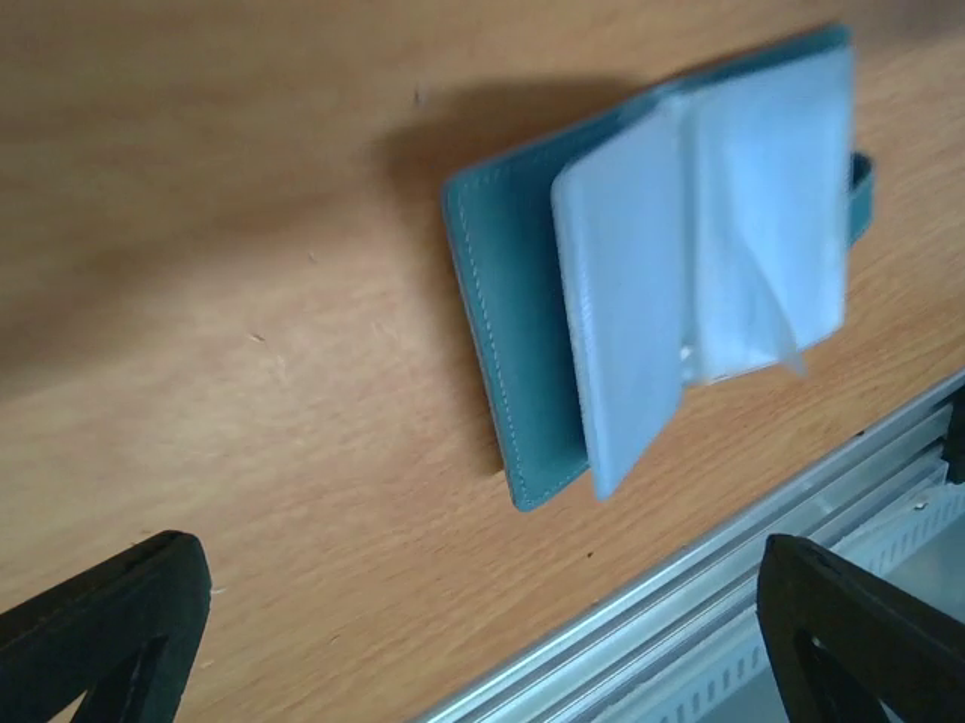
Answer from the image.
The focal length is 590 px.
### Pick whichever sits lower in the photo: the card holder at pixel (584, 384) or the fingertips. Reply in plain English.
The fingertips are lower in the photo.

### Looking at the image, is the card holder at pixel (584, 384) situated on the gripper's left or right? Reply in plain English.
Compared with the jaws, the card holder at pixel (584, 384) is off to the right.

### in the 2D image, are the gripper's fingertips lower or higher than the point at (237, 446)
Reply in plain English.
In the 2D image, the gripper's fingertips appear lower than the point at (237, 446).

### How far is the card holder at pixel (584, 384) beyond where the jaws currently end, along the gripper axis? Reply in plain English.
Moving straight along its axis, the tool tip reaches the level of the card holder at pixel (584, 384) after 0.057 metres.

